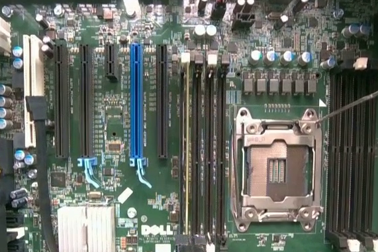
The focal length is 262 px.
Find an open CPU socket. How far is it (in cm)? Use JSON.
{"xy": [278, 168], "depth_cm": 21.7}
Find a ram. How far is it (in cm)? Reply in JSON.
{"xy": [187, 152], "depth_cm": 20.0}
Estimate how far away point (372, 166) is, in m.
0.217
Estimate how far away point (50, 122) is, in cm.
20.8
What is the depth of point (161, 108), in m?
0.213
